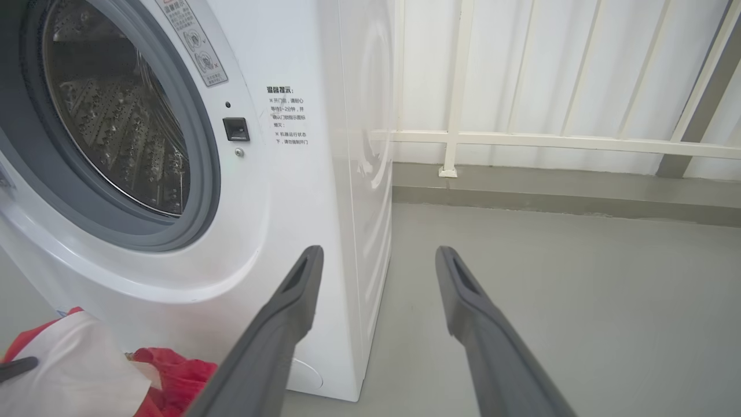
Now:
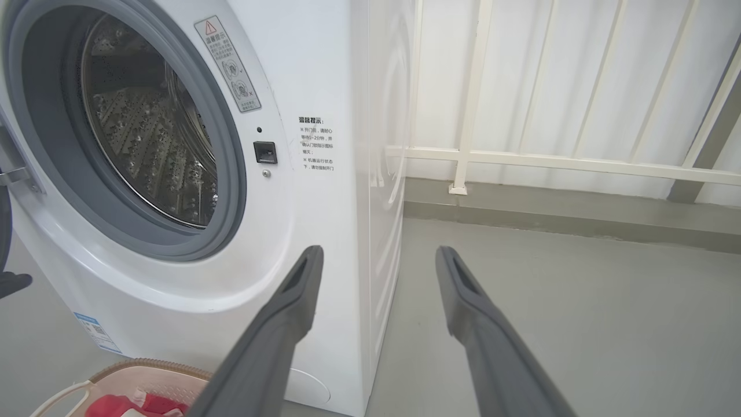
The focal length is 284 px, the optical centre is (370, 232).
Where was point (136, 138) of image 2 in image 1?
[111, 128]
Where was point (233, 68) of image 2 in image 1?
[195, 38]
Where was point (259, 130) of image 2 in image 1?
[228, 104]
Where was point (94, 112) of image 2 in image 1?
[61, 100]
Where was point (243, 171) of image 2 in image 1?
[215, 151]
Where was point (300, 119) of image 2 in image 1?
[268, 89]
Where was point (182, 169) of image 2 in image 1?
[161, 159]
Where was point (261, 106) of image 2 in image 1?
[228, 79]
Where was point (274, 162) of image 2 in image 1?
[246, 139]
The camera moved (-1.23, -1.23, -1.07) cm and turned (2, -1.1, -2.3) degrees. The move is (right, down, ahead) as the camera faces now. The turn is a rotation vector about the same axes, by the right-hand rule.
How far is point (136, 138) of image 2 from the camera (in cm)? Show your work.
Match in image 1: (111, 128)
Lens distortion: too large to triangulate
Depth ≈ 55.4 cm
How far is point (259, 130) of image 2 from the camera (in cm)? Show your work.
Match in image 1: (228, 104)
Lens distortion: small
Without the rotation = (228, 104) rotated by (-2, 1.1, 2.3) degrees = (242, 112)
Parallax in y = 112 - 130 = -18 px
Pixels from centre = 112 - 232 = -120 px
Depth = (focal length * move down - pixels from centre * move ahead) / parallax = (284 * (-1.23) - (-120) * (-1.07)) / (-18) = (-349.32 - 128.4) / (-18) = -477.72 / (-18) = 26.5 cm
